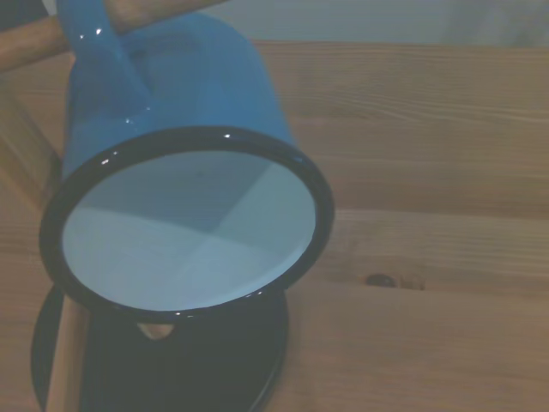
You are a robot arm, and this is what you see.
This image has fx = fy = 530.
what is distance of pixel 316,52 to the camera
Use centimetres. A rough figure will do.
Depth: 44 cm.

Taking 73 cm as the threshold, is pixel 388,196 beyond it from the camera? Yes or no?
no

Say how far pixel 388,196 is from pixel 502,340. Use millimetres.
About 115 mm apart.

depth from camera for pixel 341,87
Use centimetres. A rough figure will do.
Close to 42 cm.

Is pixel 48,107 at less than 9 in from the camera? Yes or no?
no

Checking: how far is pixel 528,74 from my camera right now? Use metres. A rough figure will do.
About 0.41 m.

